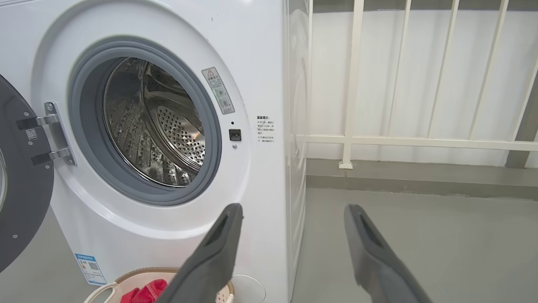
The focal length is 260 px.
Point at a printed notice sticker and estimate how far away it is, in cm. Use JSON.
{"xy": [212, 75], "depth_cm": 43.9}
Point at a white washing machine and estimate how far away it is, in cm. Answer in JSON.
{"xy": [83, 49], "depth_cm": 45.6}
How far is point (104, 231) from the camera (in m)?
0.607
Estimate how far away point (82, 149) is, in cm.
54.4
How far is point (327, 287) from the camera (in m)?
0.686
